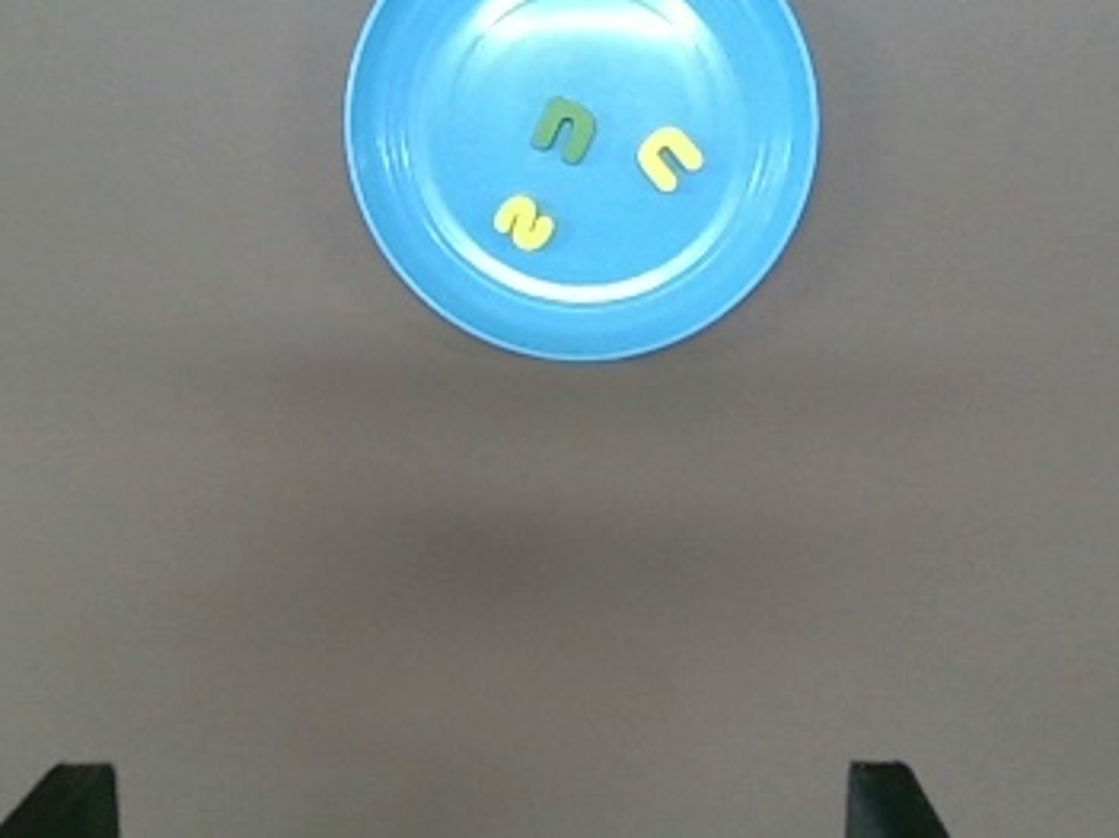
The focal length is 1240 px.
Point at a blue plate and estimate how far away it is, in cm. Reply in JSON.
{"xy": [431, 231], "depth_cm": 53.5}
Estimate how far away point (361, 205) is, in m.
0.521
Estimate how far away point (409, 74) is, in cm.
52.5
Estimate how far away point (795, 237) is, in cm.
54.6
